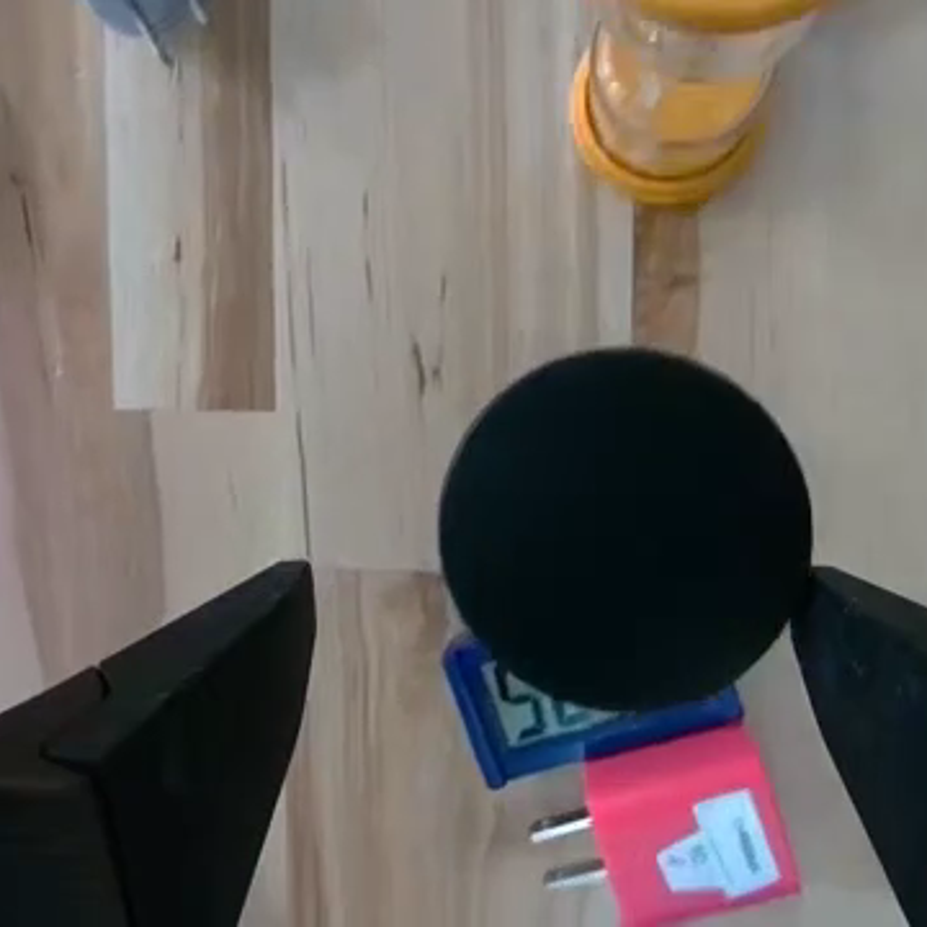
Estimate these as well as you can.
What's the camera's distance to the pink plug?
6.8 inches.

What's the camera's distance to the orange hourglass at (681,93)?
5.4 inches.

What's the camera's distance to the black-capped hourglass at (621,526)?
4.0 inches.

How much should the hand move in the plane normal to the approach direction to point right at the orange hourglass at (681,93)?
Right by 0.9 inches and up by 2.6 inches.

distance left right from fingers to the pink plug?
Right by 1.3 inches.

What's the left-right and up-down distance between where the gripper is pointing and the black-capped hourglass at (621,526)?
Right by 0.3 inches and up by 0.6 inches.

